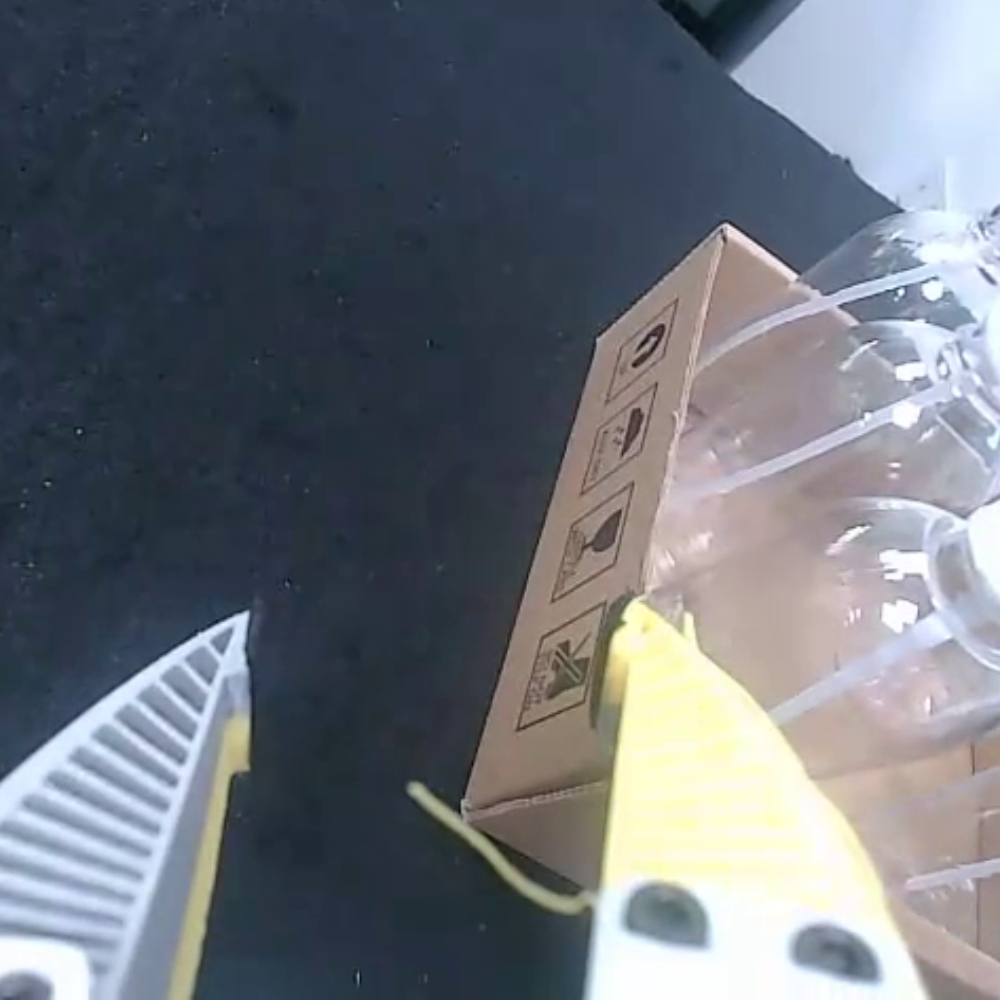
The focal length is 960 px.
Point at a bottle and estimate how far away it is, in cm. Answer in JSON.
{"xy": [884, 624], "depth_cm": 15.0}
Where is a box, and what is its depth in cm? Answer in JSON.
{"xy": [542, 768], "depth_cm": 17.8}
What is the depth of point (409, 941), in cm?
18.3
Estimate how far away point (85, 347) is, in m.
0.206
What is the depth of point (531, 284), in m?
0.280
